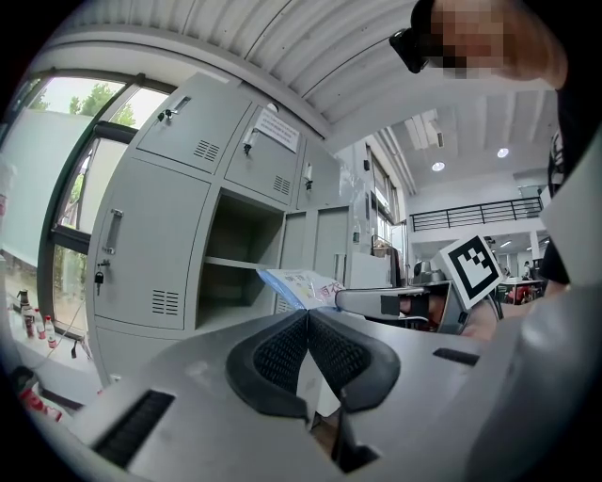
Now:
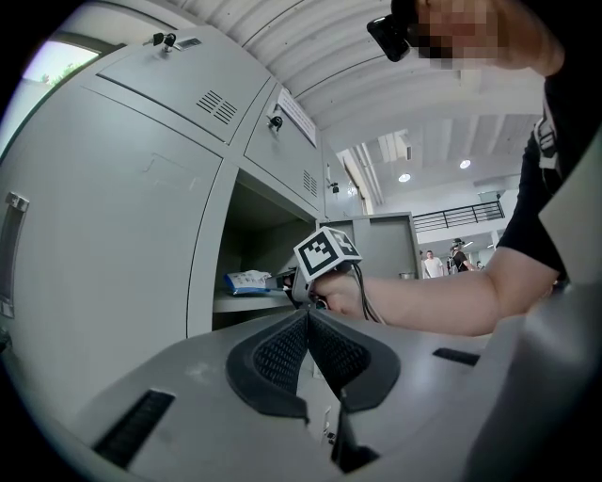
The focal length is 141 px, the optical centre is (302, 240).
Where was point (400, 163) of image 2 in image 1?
[432, 150]
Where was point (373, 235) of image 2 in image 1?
[320, 223]
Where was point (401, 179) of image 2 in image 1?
[434, 168]
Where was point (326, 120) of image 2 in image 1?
[338, 112]
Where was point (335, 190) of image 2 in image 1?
[308, 187]
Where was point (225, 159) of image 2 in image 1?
[212, 184]
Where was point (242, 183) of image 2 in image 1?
[228, 195]
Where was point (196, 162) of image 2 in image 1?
[196, 189]
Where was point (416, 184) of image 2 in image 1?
[451, 173]
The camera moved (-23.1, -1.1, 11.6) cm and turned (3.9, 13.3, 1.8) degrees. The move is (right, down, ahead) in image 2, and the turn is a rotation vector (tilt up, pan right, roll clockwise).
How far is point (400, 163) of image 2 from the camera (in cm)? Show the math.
In image 1: (432, 150)
Lens distortion: too large to triangulate
Depth ~ 406.7 cm
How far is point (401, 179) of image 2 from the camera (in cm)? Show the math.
In image 1: (434, 168)
Lens distortion: too large to triangulate
Depth ~ 470.4 cm
